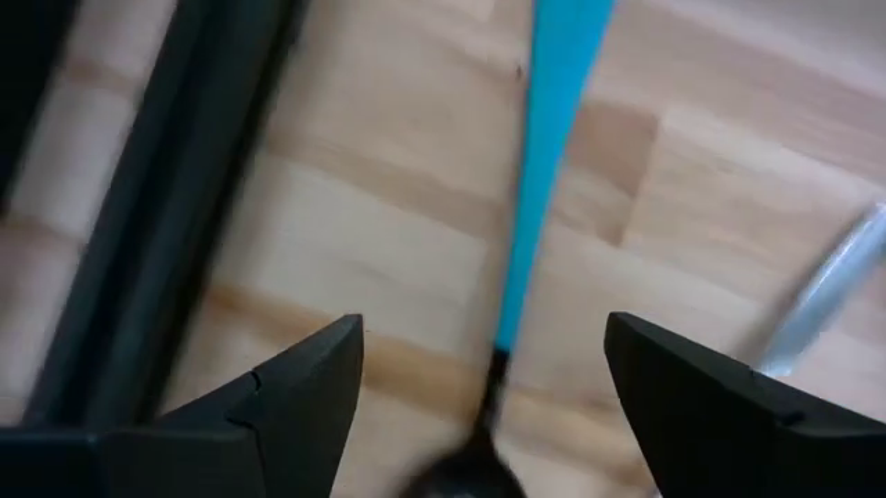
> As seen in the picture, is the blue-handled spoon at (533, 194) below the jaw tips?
no
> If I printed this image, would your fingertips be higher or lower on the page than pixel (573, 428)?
higher
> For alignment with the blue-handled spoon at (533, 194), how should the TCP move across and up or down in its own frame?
14 mm to the right and 28 mm up
